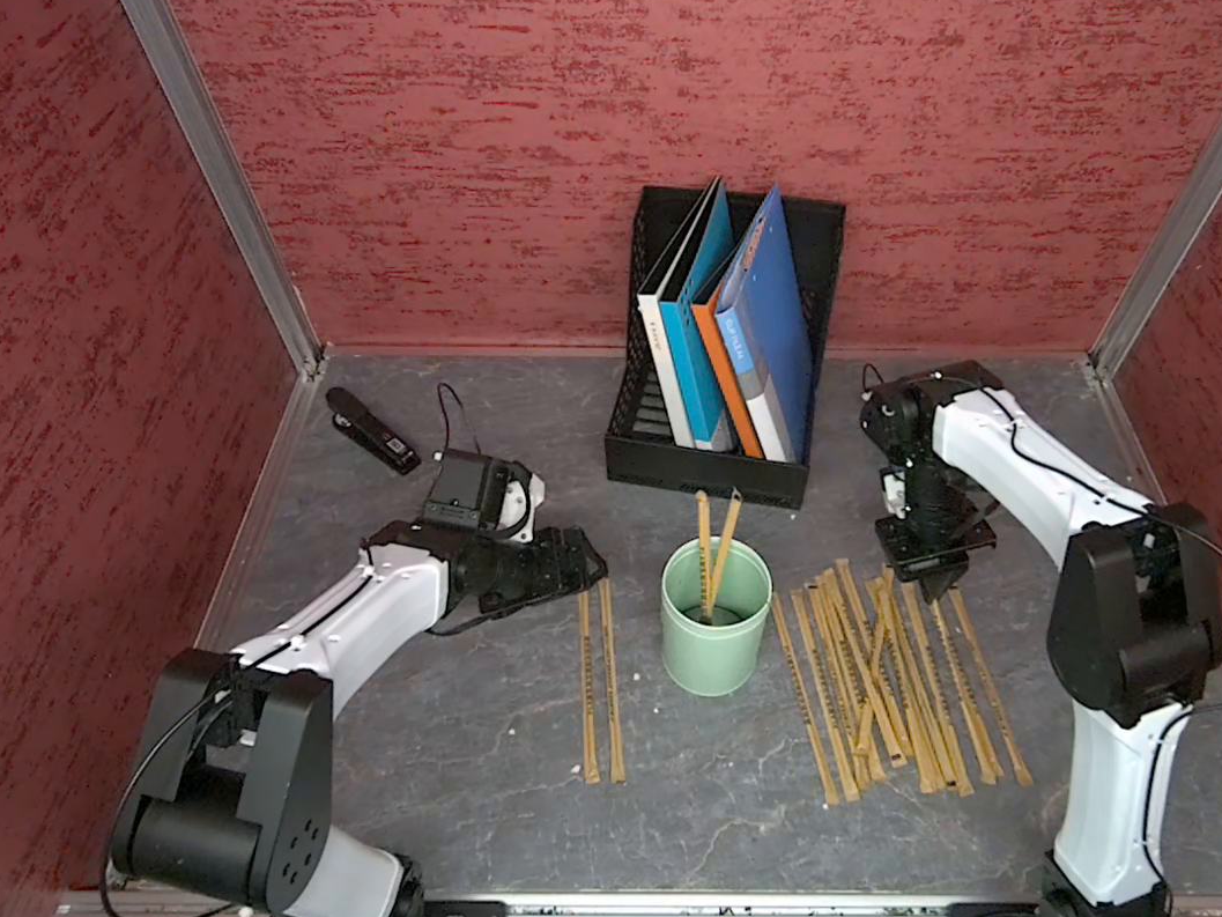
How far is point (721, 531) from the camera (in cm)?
84.5
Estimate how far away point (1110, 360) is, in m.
1.245
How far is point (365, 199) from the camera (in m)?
1.061
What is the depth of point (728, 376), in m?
0.921
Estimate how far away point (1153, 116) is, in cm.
97.5
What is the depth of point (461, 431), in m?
1.139
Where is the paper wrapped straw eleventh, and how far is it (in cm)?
(896, 754), 84.9 cm
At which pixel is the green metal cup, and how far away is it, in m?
(720, 657), 0.867 m
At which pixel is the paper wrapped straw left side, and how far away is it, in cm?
(617, 774), 85.4 cm
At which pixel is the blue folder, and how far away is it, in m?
(761, 288), 0.907 m
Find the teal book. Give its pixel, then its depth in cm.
(689, 363), 91.1 cm
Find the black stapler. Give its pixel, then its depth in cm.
(349, 413), 111.0 cm
